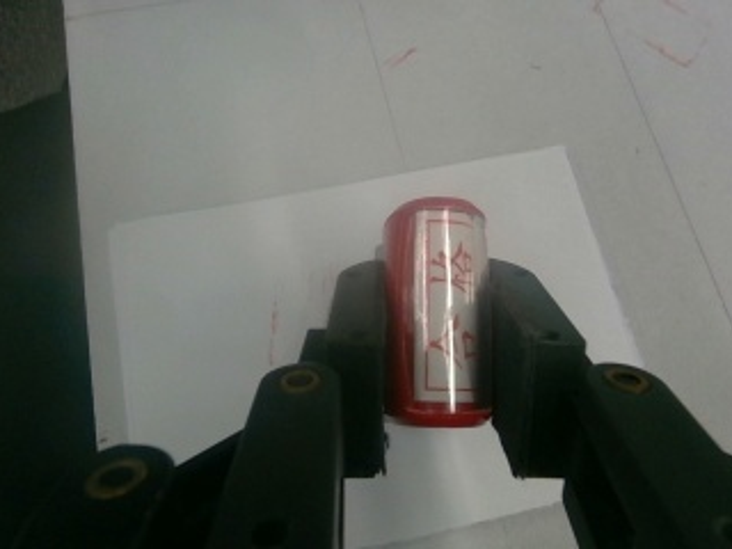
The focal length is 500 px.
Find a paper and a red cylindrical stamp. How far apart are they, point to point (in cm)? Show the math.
Paper: pixel (225, 271), depth ≈ 15.3 cm
Red cylindrical stamp: pixel (438, 380), depth ≈ 8.8 cm
Offset in the image plane ≈ 6.2 cm
Depth offset = 15.3 − 8.8 = 6.5 cm
Total distance = √(offset in the image plane² + depth offset²) = √(6.2² + 6.5²) = 9.0 cm
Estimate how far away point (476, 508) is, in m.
0.14
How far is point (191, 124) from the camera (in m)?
0.17
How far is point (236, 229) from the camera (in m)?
0.16
